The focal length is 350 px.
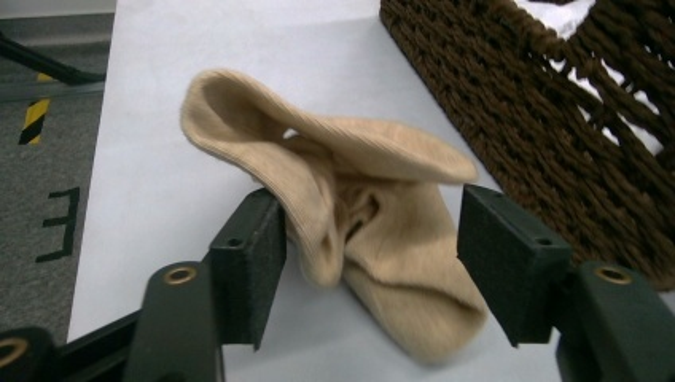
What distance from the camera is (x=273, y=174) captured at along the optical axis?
0.308 ft

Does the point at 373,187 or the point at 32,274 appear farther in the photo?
the point at 32,274

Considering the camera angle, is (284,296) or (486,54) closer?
(284,296)

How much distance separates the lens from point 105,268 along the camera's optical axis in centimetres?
15.0

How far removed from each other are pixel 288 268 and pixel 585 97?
14.4cm

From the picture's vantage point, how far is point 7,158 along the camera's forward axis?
3.073ft

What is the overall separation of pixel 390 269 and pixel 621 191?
96mm

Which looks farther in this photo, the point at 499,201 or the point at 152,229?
the point at 152,229

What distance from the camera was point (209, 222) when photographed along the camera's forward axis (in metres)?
0.167

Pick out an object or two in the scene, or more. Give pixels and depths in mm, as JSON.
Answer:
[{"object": "beige sock", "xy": [358, 222], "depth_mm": 137}, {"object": "basket wall", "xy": [556, 136], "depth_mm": 154}]

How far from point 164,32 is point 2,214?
92.5 centimetres

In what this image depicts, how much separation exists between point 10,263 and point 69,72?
2.078 feet

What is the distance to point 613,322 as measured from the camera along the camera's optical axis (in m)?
0.053

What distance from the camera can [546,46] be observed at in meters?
0.145

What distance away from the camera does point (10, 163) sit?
3.045ft

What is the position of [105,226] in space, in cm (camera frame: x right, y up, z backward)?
(-10.9, -1.7, -16.1)

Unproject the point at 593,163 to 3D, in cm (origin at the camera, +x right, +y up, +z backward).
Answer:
(10.5, 1.2, -14.2)

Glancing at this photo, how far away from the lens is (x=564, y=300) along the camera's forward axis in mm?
68
